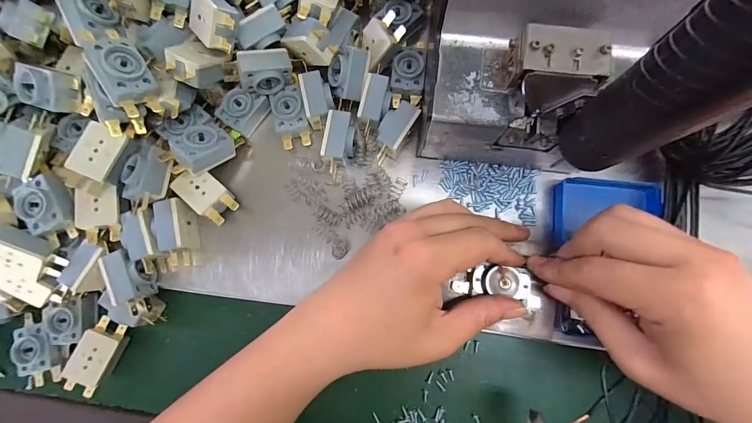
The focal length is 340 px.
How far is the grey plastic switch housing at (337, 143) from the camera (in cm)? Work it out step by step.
Edges: (342, 110), (333, 177)
True size: about 5.2 cm
Size in pixels = sqrt((342 - 333)^2 + (177 - 110)^2) = 68 px
Depth = focal length * true size / size in pixels = 340 * 5.2 / 68 = 26.0 cm
